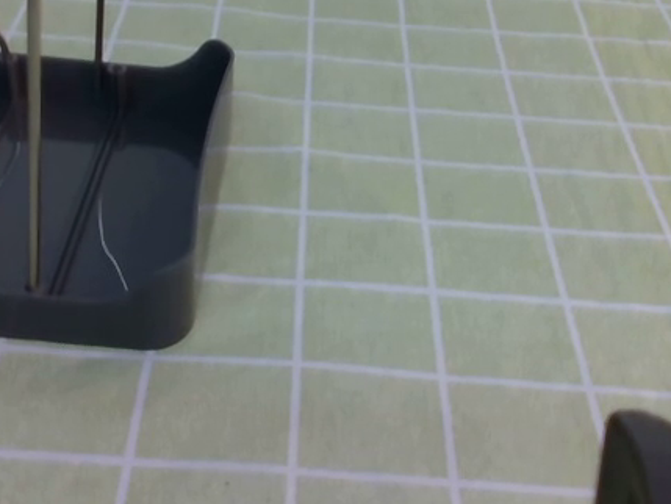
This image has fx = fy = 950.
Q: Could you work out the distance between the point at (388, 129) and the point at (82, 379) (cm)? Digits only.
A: 20.0
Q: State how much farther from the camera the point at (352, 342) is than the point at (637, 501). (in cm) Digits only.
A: 25.2
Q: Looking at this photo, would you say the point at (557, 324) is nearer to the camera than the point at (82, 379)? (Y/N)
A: N.
